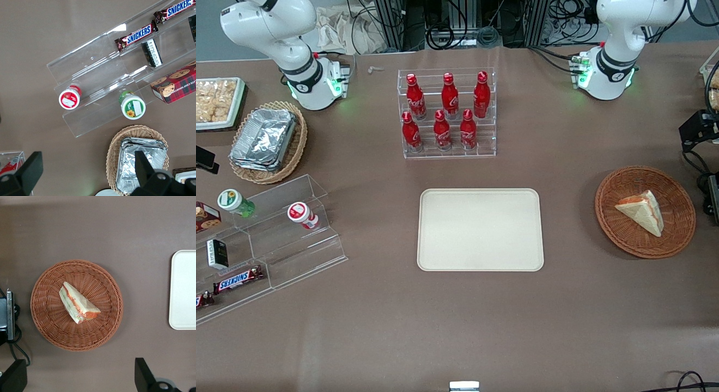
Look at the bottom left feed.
How far off is pixel (x=177, y=225) from whoever took this picture? Roughly is fine. Write numbers in words. -> Twenty-three inches
I'd like the distance from the camera to pixel (x=171, y=330). Roughly is fine. Write numbers in words. -> Twenty-five inches
what depth is pixel (x=193, y=357) at
Roughly is fine. Write numbers in words. -> Twenty-five inches
Which is farther out, pixel (x=185, y=233) or pixel (x=36, y=382)? -> Pixel (x=36, y=382)
i need the depth for pixel (x=178, y=338)
Roughly is fine. Write numbers in words. -> Twenty-five inches
Tell me if pixel (x=102, y=251) is nearer to the camera than 10 inches. Yes or no? -> No
